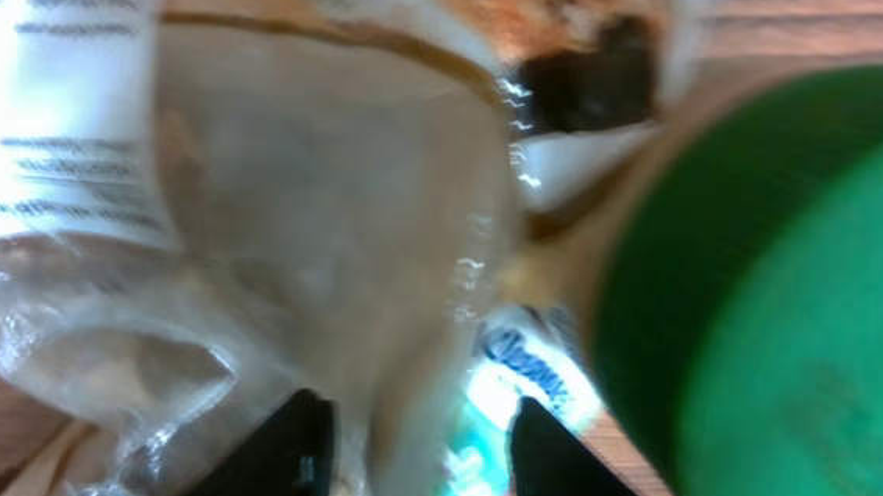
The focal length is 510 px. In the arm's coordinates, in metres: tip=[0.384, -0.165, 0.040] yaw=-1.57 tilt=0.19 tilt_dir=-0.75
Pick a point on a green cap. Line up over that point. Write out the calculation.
Green cap: at (810, 301)
Going straight down, the gripper lands at: (408, 390)
Gap right in the picture: about 0.036 m
Gap up in the picture: about 0.040 m
Picture right, in the arm's axes = (cos(yaw), sin(yaw)) = (cos(-1.57), sin(-1.57)) = (0.001, -1.000)
Picture up, in the arm's axes = (-sin(yaw), cos(yaw)) = (1.000, 0.001)
Move = gap right * picture right + gap up * picture up = 0.036 * (0.001, -1.000) + 0.040 * (1.000, 0.001) = (0.040, -0.036) m
Goal = tip + move = (0.384, -0.165) + (0.040, -0.036) = (0.424, -0.201) m
Distance to move = sqrt(0.040^2 + (-0.036)^2) = 0.054 m
Already lined up (within 0.02 m)? 0.054 >= 0.02, so no
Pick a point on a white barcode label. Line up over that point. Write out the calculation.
White barcode label: at (36, 56)
Going straight down, the gripper lands at: (408, 390)
Gap right in the picture: about -0.067 m
Gap up in the picture: about 0.064 m
Picture right, in the arm's axes = (cos(yaw), sin(yaw)) = (cos(-1.57), sin(-1.57)) = (0.001, -1.000)
Picture up, in the arm's axes = (-sin(yaw), cos(yaw)) = (1.000, 0.001)
Move = gap right * picture right + gap up * picture up = -0.067 * (0.001, -1.000) + 0.064 * (1.000, 0.001) = (0.064, 0.067) m
Goal = tip + move = (0.384, -0.165) + (0.064, 0.067) = (0.448, -0.098) m
Distance to move = sqrt(0.064^2 + 0.067^2) = 0.093 m
Already lined up (within 0.02 m)? 0.093 >= 0.02, so no
